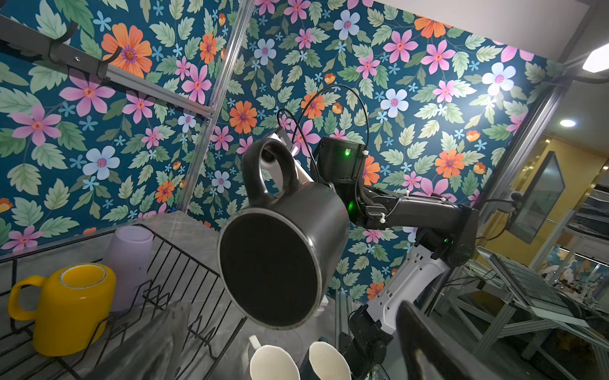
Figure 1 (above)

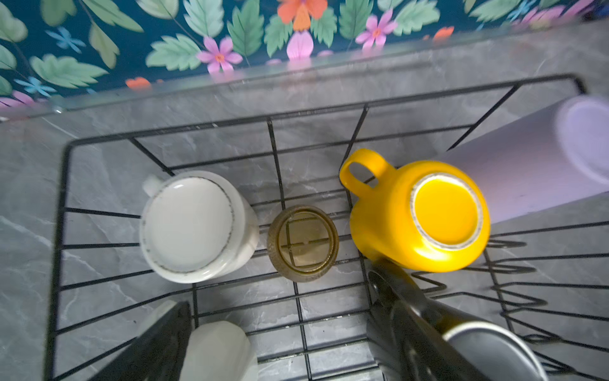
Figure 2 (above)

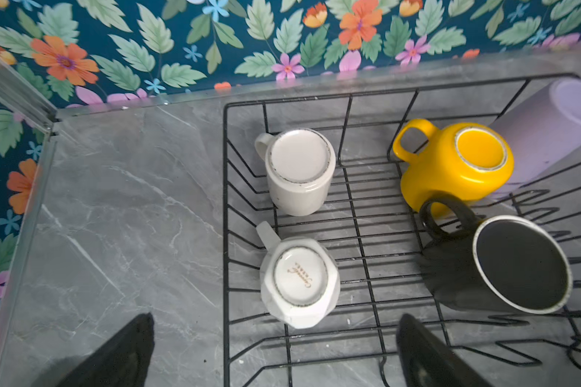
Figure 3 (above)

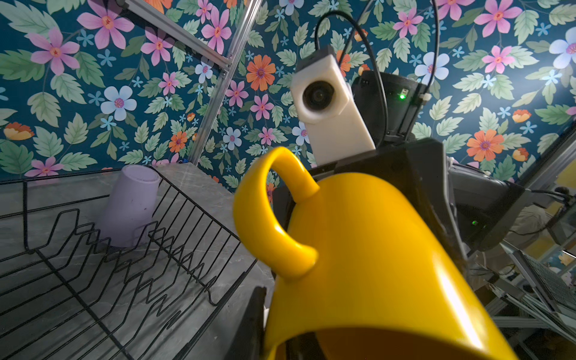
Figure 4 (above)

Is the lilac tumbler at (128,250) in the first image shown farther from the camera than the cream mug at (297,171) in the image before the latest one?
yes
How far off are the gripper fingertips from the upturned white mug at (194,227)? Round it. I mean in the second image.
10 centimetres
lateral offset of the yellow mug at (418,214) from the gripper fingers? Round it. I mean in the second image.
right by 9 centimetres
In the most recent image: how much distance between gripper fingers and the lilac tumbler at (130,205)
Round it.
36 centimetres
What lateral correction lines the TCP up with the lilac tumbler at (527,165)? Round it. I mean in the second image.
right by 17 centimetres
